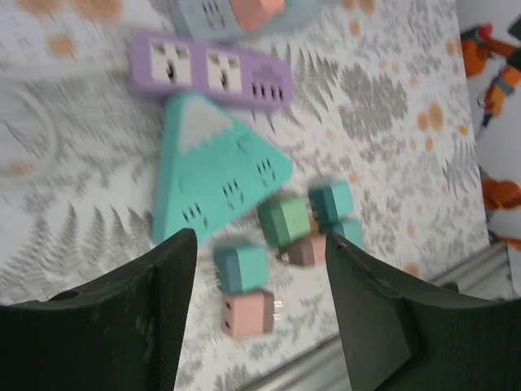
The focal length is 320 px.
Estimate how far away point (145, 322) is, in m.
0.085
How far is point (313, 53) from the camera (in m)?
0.393
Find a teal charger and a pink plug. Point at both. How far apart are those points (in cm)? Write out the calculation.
Teal charger: pixel (242, 270), depth ≈ 29.8 cm
Pink plug: pixel (254, 14), depth ≈ 28.6 cm
Gap in the image plane ≈ 23.4 cm
Depth gap = 29.8 - 28.6 = 1.2 cm
Straight-line distance = √(gap in the image plane² + depth gap²) = √(23.4² + 1.2²) = 23.4 cm
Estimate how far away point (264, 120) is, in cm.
35.1
